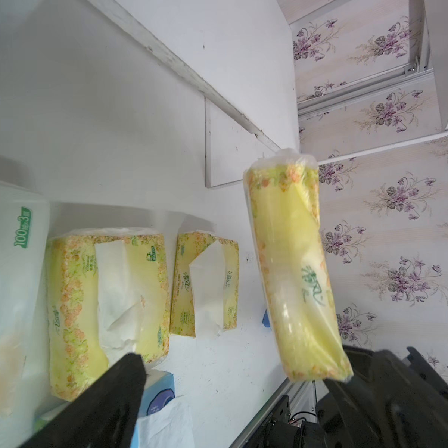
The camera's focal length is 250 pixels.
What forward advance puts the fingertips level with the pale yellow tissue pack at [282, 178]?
6.2 cm
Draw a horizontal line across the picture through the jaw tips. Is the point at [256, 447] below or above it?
below
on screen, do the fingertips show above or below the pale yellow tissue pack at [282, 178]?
below
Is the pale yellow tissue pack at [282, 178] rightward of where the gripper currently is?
yes
